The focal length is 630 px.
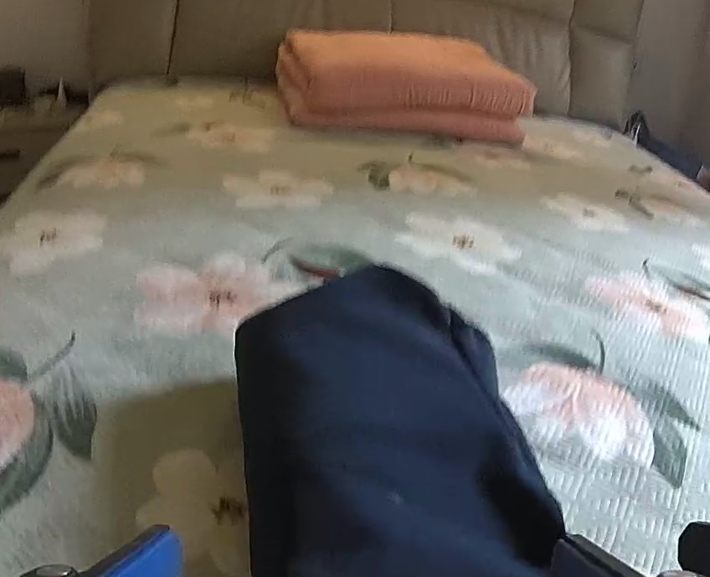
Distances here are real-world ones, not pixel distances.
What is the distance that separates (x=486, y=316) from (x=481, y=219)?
33.4 centimetres

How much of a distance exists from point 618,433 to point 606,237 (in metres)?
0.58

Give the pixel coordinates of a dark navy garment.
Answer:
(384,464)

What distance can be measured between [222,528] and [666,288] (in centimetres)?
79.6

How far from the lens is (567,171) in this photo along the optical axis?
1.42m

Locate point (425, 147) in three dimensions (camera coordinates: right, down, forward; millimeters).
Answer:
(158, -323, 1381)

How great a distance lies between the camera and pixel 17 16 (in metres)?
1.79

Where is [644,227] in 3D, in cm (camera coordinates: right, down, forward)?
(58.3, -14.0, 115.9)

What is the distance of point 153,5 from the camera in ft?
5.55

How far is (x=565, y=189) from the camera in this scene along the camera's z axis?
4.205 feet

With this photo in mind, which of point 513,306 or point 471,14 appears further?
point 471,14

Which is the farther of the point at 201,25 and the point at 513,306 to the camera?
the point at 201,25

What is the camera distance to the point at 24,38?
182.9 centimetres

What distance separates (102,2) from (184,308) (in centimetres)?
147.7

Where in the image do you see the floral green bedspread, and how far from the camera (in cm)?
(543,263), 91.0 cm

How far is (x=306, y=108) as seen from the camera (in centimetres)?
140.5

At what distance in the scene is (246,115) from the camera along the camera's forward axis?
1.46 metres

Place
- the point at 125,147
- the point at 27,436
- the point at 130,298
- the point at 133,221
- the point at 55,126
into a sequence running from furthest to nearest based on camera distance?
the point at 55,126
the point at 125,147
the point at 133,221
the point at 130,298
the point at 27,436

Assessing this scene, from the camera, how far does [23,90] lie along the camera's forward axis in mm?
1824
